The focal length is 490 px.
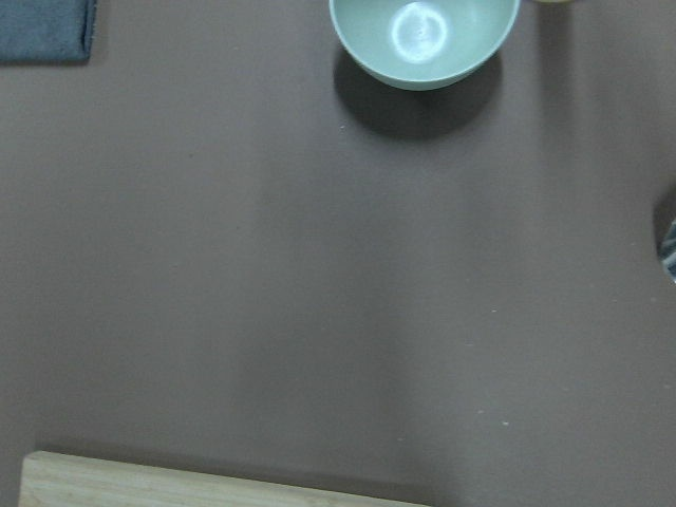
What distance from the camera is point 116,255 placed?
1.380 feet

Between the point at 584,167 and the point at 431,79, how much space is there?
138 millimetres

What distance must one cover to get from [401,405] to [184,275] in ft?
0.679

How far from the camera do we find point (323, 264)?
1.297 ft

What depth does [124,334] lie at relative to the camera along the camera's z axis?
0.414 metres

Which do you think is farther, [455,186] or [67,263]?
[67,263]

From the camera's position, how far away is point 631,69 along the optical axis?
0.378 metres

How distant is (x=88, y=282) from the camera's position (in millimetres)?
422

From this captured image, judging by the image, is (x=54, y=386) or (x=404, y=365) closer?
(x=404, y=365)

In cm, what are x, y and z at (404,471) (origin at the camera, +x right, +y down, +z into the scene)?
(4.9, 16.7, 37.2)

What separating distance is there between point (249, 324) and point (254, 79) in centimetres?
20.8

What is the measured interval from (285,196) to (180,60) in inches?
6.16

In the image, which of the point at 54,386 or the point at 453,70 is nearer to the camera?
the point at 453,70

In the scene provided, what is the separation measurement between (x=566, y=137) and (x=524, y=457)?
0.245 meters

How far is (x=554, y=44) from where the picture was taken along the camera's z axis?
387 mm

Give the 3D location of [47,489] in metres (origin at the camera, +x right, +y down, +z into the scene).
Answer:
(-0.237, 0.193, 0.394)

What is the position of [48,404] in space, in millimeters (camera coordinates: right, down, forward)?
(-250, 131, 418)

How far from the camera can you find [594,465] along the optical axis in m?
0.355

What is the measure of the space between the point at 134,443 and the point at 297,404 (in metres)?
0.142

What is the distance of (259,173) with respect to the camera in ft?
1.342

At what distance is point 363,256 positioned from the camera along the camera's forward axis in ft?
1.284
